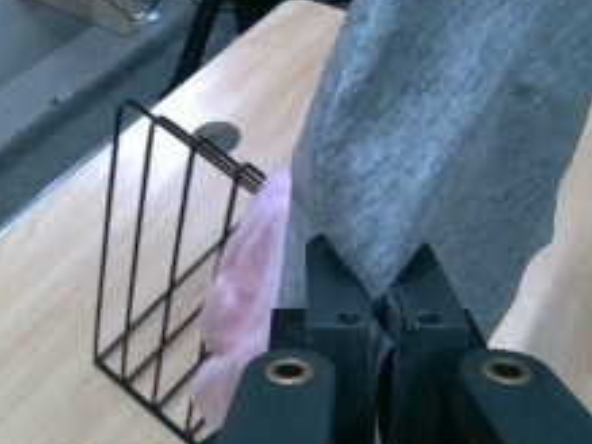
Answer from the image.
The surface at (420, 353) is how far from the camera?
3.1 inches.
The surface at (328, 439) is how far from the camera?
2.3 inches.
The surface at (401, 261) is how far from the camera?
3.8 inches.
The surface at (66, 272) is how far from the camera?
18.7 inches.
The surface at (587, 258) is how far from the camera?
17.9 inches.
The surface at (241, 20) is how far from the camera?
64.5 inches.
